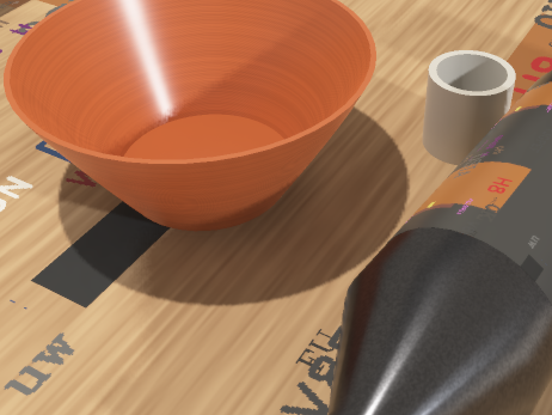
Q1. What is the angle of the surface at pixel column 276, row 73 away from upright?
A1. 30°

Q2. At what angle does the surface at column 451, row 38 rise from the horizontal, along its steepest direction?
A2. 0°

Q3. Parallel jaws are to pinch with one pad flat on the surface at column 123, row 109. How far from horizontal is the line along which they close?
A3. 31°

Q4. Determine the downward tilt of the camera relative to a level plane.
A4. 41°

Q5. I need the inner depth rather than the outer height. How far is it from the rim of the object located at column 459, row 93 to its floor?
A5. 3.5 centimetres

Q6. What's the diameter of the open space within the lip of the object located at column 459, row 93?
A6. 3.1 centimetres

